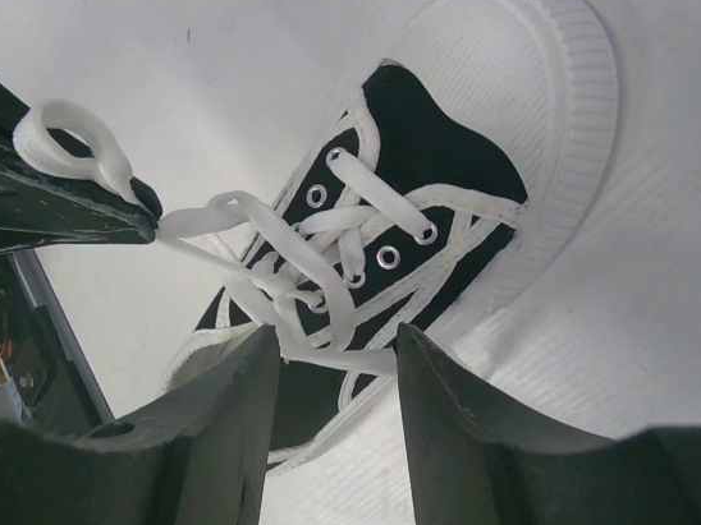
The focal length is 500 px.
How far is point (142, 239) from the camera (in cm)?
14.4
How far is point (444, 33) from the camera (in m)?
0.164
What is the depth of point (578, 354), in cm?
18.7
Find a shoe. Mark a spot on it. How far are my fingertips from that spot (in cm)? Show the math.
Where the fingertips would meet: at (337, 337), depth ≈ 14.9 cm
Shoe: at (452, 176), depth ≈ 16.6 cm
Ahead = object depth - fingertip depth = 16.6 - 14.9 = 1.7 cm
Right of the fingertips ≈ 3.8 cm
Down from the fingertips ≈ -5.1 cm
Total distance = sqrt(ahead^2 + right^2 + down^2) = sqrt(1.7^2 + 3.8^2 + (-5.1)^2) = 6.6 cm
